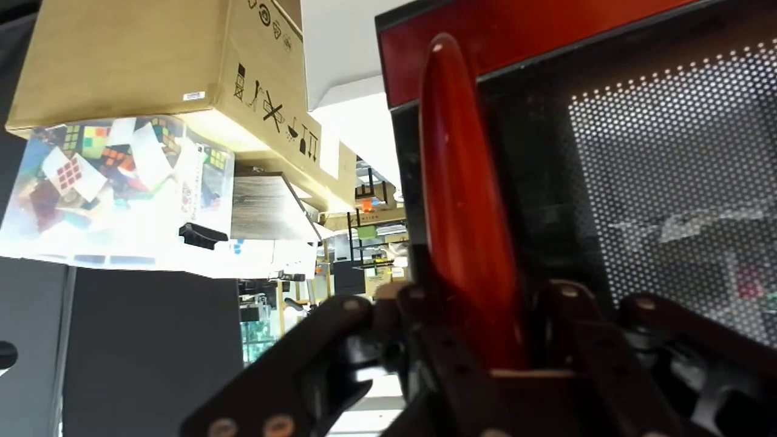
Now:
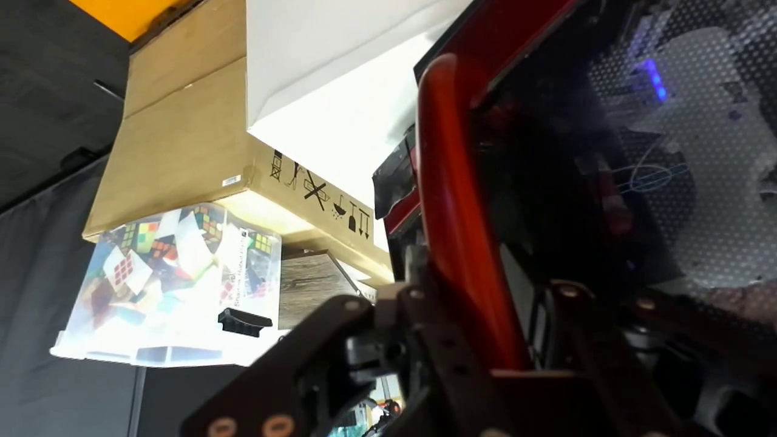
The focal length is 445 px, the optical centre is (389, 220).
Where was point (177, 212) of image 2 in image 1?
[131, 121]
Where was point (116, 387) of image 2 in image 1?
[47, 282]
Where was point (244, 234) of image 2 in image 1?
[200, 149]
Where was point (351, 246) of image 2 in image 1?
[301, 168]
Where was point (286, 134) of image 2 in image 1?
[333, 116]
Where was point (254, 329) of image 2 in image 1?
[210, 243]
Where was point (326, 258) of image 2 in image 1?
[279, 180]
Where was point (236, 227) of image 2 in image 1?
[193, 142]
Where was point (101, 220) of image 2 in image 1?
[29, 114]
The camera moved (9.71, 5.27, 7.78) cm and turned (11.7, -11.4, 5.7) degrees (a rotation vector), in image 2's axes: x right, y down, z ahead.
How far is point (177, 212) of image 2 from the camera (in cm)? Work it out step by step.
In image 1: (131, 121)
Lens distortion: small
With the camera's turn undone = (131, 121) rotated by (-11.7, 11.4, -5.7) degrees = (239, 237)
Disparity in x = 239 − 177 = 62 px
Pixels from centre = 239 − 389 = -150 px
Depth = (focal length × move right − pixels from centre × move ahead) ÷ disparity = (445 × 9.71 − (-150) × 7.78) ÷ 62 = (4320.95 − (-1167)) ÷ 62 = 5487.95 ÷ 62 = 88.5 cm
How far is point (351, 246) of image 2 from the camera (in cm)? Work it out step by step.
In image 1: (301, 168)
Lens distortion: small
With the camera's turn undone = (301, 168) rotated by (-11.7, 11.4, -5.7) degrees = (391, 264)
Disparity in x = 391 − 351 = 40 px
Pixels from centre = 391 − 389 = 2 px
Depth = (focal length × move right − pixels from centre × move ahead) ÷ disparity = (445 × 9.71 − 2 × 7.78) ÷ 40 = (4320.95 − 15.56) ÷ 40 = 4305.39 ÷ 40 = 107.6 cm
